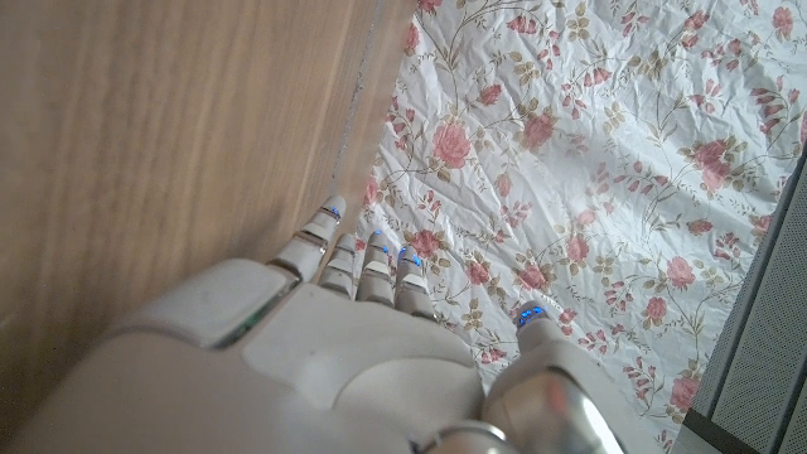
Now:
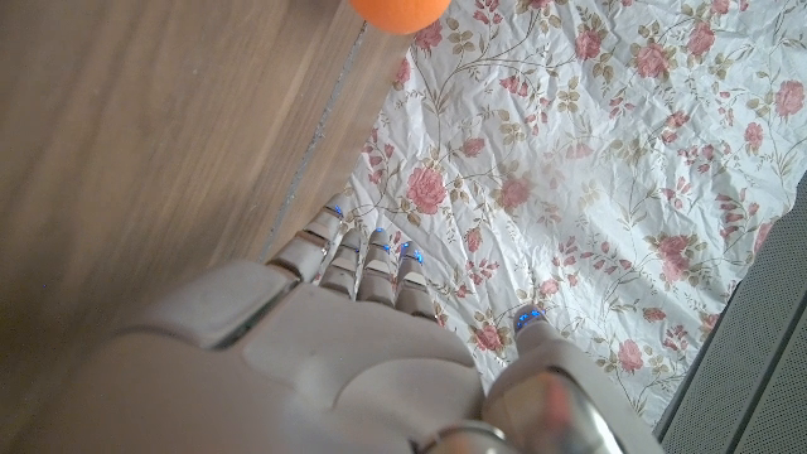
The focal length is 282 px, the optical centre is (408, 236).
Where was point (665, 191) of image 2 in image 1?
[693, 97]
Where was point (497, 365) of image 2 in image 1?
[545, 302]
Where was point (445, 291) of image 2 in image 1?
[484, 239]
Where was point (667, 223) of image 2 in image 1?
[701, 131]
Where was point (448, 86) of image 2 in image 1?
[457, 40]
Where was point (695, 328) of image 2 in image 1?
[747, 233]
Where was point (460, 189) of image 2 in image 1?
[484, 139]
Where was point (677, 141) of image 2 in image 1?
[699, 43]
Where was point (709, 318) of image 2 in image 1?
[760, 220]
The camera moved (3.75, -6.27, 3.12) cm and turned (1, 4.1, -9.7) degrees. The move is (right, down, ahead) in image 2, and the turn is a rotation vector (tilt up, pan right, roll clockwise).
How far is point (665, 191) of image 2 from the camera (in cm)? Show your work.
Same point in image 1: (693, 97)
Lens distortion: small, but non-square pixels can throw off triangulation
Estimated depth ≈ 55.8 cm
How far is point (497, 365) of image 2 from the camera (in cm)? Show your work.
Same point in image 1: (545, 302)
Lens distortion: small, but non-square pixels can throw off triangulation
Estimated depth ≈ 58.6 cm
